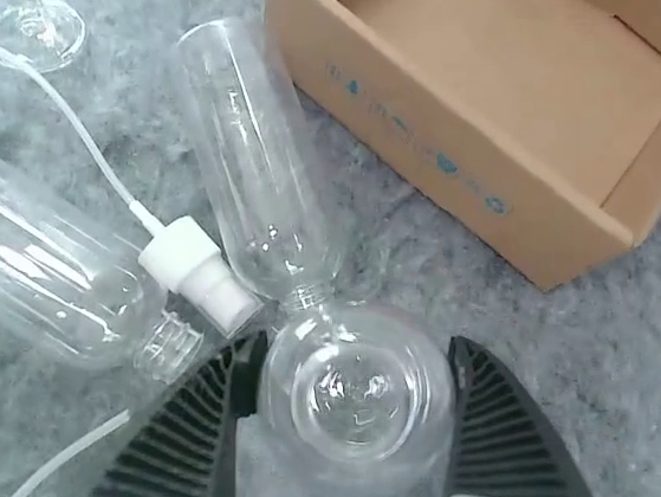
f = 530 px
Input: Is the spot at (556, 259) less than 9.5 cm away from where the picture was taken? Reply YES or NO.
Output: NO
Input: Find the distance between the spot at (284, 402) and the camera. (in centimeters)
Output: Approx. 12.0 cm
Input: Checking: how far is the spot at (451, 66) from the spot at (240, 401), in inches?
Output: Approx. 7.9 in
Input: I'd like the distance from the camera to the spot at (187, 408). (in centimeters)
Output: Approx. 10.1 cm
